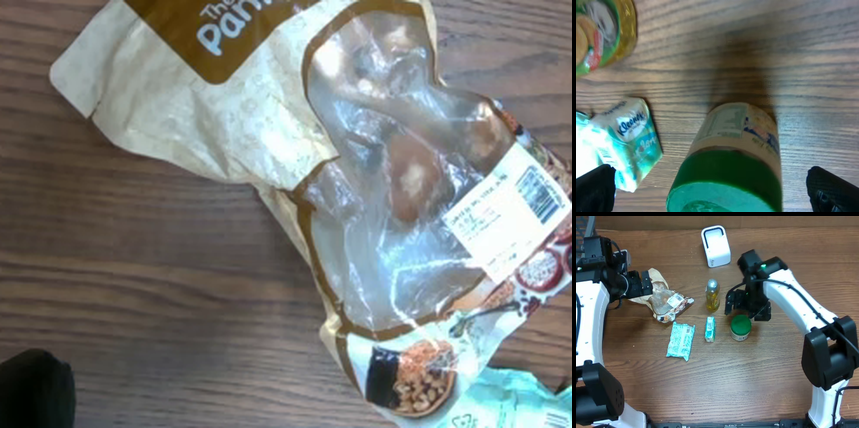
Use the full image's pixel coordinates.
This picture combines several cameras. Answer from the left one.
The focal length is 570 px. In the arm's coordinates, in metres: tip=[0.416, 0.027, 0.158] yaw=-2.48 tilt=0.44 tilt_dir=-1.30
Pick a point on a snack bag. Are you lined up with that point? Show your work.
Snack bag: at (284, 79)
Where the gripper would land: (271, 239)
Error right in the picture: about 0.001 m
Error up in the picture: about 0.066 m
Picture right, in the arm's axes = (cos(yaw), sin(yaw)) = (cos(-2.48), sin(-2.48)) = (-0.789, -0.614)
Picture up, in the arm's axes = (-sin(yaw), cos(yaw)) = (0.614, -0.789)
Move = error right * picture right + error up * picture up = 0.001 * (-0.789, -0.614) + 0.066 * (0.614, -0.789) = (0.040, -0.053) m
New position = tip + move = (0.416, 0.027) + (0.040, -0.053) = (0.456, -0.026) m
Distance to move = sqrt(0.040^2 + (-0.053)^2) = 0.066 m
Lined up (within 0.02 m)? 0.066 >= 0.02, so no
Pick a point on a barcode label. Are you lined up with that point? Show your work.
Barcode label: at (513, 207)
Where the gripper would land: (271, 239)
Error right in the picture: about 0.098 m
Error up in the picture: about 0.018 m
Picture right, in the arm's axes = (cos(yaw), sin(yaw)) = (cos(-2.48), sin(-2.48)) = (-0.789, -0.614)
Picture up, in the arm's axes = (-sin(yaw), cos(yaw)) = (0.614, -0.789)
Move = error right * picture right + error up * picture up = 0.098 * (-0.789, -0.614) + 0.018 * (0.614, -0.789) = (-0.066, -0.074) m
New position = tip + move = (0.416, 0.027) + (-0.066, -0.074) = (0.350, -0.047) m
Distance to move = sqrt((-0.066)^2 + (-0.074)^2) = 0.099 m
Lined up (within 0.02 m)? 0.099 >= 0.02, so no
